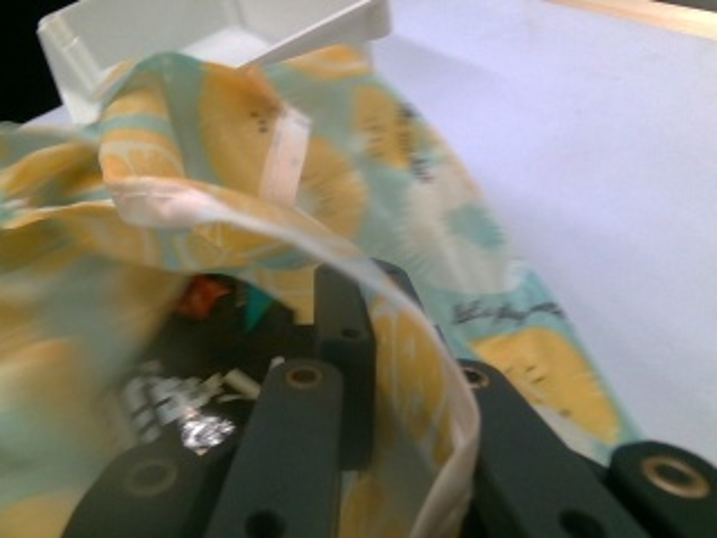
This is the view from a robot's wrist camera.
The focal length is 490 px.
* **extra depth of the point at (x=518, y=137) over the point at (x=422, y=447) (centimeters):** 21.9
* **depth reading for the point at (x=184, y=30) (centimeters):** 47.1
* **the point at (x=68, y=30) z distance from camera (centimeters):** 41.3
